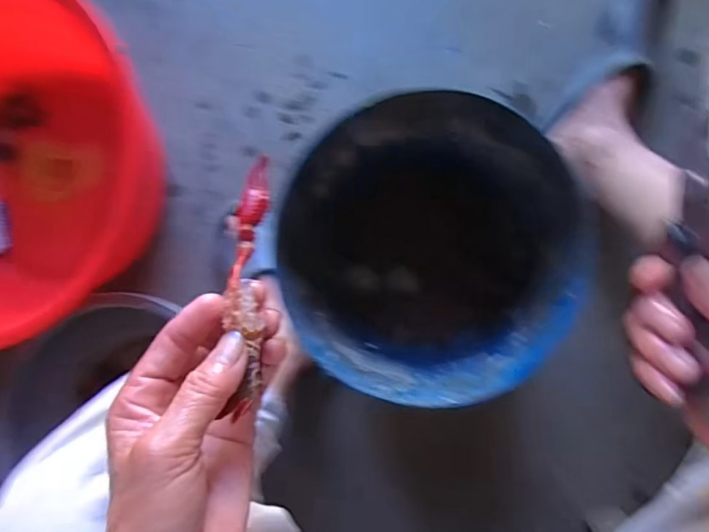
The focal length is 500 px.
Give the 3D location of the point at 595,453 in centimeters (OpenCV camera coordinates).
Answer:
(29.9, 23.3, 62.1)

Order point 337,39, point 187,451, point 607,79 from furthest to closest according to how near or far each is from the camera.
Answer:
point 337,39 → point 607,79 → point 187,451

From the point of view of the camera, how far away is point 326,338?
1.514 feet

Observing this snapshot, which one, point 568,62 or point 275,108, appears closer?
point 568,62

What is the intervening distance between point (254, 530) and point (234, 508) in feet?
0.282

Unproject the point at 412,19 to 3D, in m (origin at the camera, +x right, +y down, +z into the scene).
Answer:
(0.078, -0.331, 0.672)

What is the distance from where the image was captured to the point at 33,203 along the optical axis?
0.741 meters

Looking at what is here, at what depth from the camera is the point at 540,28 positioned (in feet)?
2.054

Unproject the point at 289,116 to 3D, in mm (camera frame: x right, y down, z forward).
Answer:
(-91, -209, 697)

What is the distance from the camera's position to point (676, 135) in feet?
2.083

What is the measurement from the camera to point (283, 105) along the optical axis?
2.302 feet

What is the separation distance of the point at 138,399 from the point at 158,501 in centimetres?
5.5

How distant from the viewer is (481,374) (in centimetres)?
43.6

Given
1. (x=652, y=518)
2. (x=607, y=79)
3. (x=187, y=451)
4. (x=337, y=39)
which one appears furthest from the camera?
(x=337, y=39)

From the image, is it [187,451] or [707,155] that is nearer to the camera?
[187,451]

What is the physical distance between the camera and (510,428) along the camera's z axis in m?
0.636

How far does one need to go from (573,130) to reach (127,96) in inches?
19.71

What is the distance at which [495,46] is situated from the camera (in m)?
0.645

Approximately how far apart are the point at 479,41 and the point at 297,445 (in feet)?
1.900

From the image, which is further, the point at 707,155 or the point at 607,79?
the point at 707,155

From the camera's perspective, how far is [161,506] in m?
0.206

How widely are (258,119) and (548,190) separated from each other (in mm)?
441

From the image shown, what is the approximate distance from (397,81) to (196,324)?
0.521 meters
